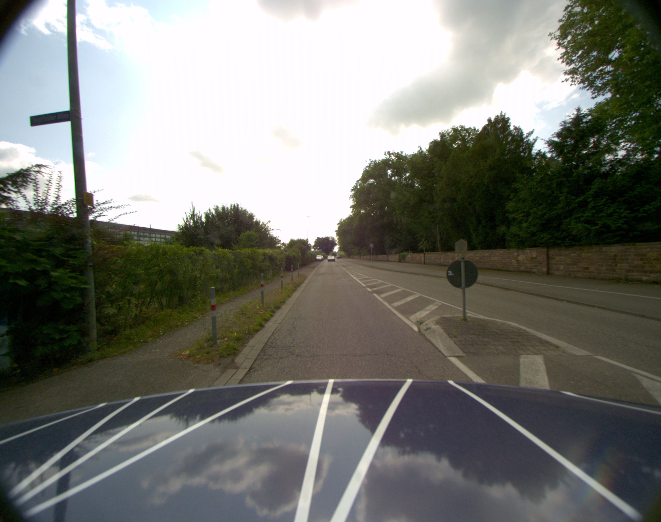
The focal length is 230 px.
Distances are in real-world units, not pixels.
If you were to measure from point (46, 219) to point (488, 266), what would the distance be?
72.1 feet

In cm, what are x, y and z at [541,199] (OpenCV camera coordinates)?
(1148, -351, 1274)

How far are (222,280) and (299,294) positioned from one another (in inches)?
124

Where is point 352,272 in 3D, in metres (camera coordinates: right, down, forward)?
(1.80, 0.79, 20.17)

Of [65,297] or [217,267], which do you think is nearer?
[65,297]

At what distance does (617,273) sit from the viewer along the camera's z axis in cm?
1014

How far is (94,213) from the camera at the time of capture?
10.8 ft

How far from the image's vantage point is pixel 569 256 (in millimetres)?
12069

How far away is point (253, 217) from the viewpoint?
26345 millimetres

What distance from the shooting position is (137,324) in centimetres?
488

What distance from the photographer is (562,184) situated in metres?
12.1

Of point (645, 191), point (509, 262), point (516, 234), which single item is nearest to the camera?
point (645, 191)

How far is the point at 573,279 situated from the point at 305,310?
13.9 meters

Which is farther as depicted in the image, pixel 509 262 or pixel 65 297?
pixel 509 262

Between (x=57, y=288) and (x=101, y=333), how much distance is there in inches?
52.0

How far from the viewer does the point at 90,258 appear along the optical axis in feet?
11.6

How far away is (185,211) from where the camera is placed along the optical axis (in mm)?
22180

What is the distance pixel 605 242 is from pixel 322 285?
13478 mm

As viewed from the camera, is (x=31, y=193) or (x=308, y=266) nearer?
(x=31, y=193)

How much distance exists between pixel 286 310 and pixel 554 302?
867cm

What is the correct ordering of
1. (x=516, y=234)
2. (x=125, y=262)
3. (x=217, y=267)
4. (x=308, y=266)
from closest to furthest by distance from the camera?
(x=125, y=262)
(x=217, y=267)
(x=516, y=234)
(x=308, y=266)

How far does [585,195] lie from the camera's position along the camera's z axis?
1286cm

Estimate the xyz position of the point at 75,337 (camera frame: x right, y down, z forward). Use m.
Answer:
(-3.52, 1.02, 3.19)
